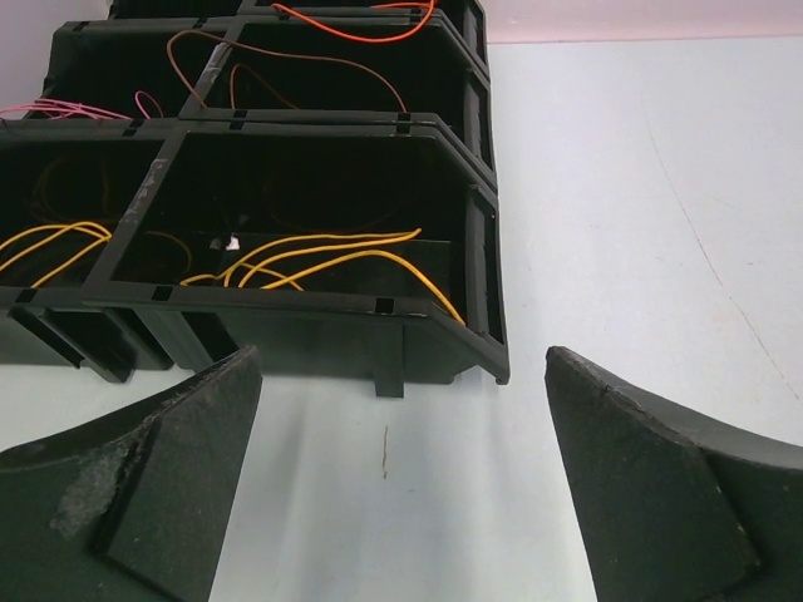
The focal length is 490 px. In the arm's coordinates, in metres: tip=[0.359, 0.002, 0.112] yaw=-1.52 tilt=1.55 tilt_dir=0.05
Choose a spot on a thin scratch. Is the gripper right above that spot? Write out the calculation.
Thin scratch: pixel (384, 453)
Where the gripper would land: (416, 475)
Offset right in the picture ~ -0.014 m
Offset up in the picture ~ 0.011 m
Picture right, in the arm's axes = (cos(yaw), sin(yaw)) = (cos(-1.52), sin(-1.52)) = (0.051, -0.999)
Picture up, in the arm's axes = (-sin(yaw), cos(yaw)) = (0.999, 0.051)
Move = offset right * picture right + offset up * picture up = -0.014 * (0.051, -0.999) + 0.011 * (0.999, 0.051) = (0.010, 0.015) m
New position = tip + move = (0.359, 0.002) + (0.010, 0.015) = (0.369, 0.017) m
Distance to move = sqrt(0.010**2 + 0.015**2) = 0.018 m
Lined up (within 0.02 m)? 0.018 < 0.02, so yes
